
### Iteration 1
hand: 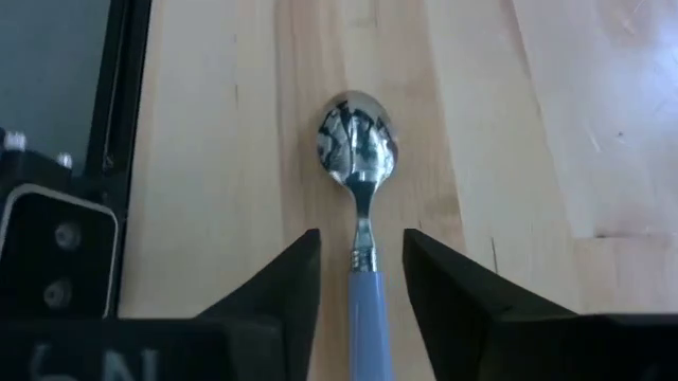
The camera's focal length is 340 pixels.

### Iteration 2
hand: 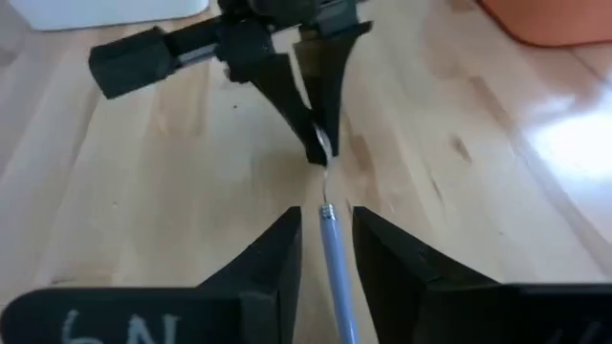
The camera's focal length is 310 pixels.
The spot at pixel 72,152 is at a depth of 8 inches.
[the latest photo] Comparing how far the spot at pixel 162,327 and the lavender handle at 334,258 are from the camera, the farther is the lavender handle at 334,258.
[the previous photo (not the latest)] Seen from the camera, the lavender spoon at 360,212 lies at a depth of 5 inches.
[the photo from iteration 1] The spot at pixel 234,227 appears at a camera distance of 6 inches.
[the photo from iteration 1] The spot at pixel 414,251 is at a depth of 4 inches.
